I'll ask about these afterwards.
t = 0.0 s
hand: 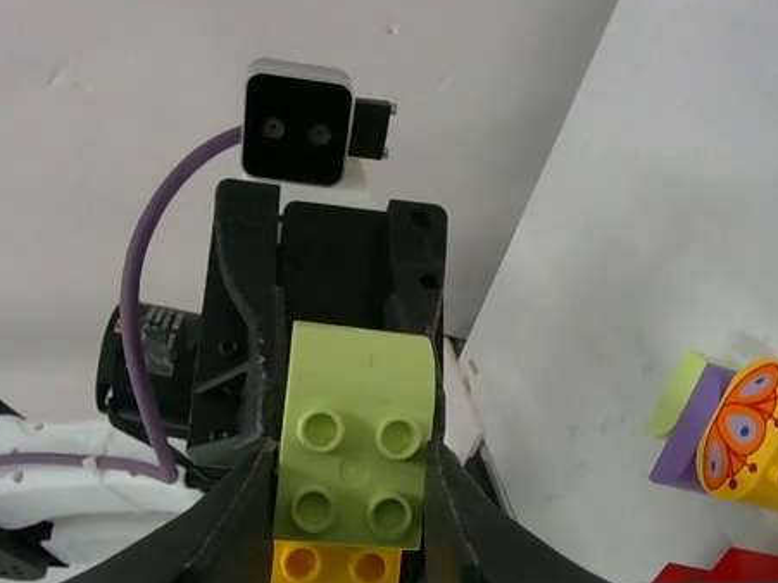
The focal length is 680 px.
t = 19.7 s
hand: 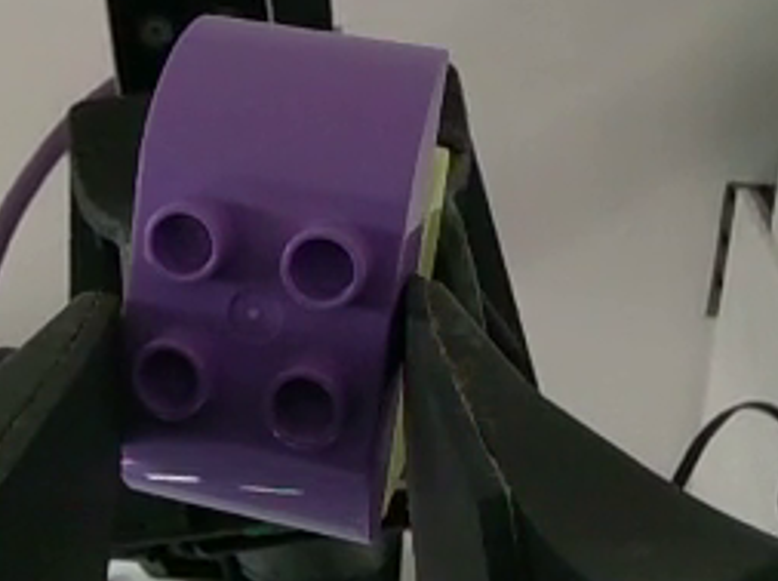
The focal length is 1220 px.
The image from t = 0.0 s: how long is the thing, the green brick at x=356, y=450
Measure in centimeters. I make the green brick at x=356, y=450 about 4.7 cm.
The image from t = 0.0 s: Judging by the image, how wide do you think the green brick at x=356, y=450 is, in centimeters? 3.1 cm or so.
